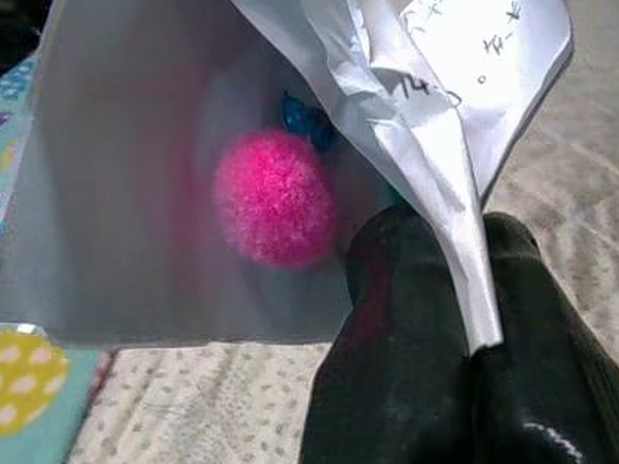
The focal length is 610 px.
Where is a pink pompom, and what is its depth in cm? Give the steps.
Location: (273, 197)
Endpoints: (257, 134), (290, 267)
Size in pixels = √((290 − 257)² + (267 − 134)²) = 137 px
Physical size ≈ 2.4 cm
Depth = focal length × physical size ÷ size in pixels = 610 × 2.4 ÷ 137 = 10.7 cm
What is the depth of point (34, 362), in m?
0.522
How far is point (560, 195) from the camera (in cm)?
63.6
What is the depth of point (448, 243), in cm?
6.8
